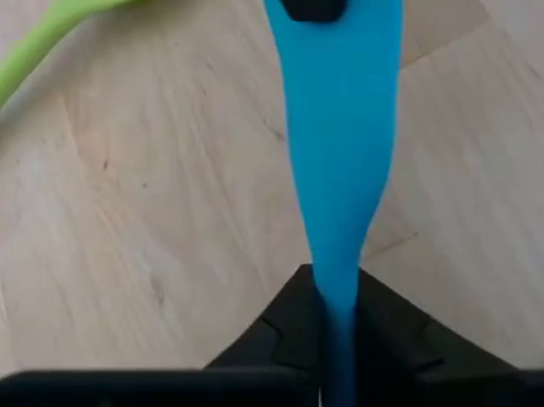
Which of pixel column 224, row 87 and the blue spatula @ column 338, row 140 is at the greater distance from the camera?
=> Pixel column 224, row 87
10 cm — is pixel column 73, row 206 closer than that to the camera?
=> Nope
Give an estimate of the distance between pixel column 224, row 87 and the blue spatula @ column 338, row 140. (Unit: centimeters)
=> 7.7 cm
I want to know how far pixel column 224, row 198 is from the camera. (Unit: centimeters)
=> 14.2 cm
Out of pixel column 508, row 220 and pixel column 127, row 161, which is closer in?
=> Pixel column 508, row 220
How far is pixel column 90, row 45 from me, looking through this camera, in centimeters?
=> 17.6 cm
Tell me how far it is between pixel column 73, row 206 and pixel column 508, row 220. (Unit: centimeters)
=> 14.6 cm
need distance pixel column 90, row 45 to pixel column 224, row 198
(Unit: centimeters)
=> 9.2 cm
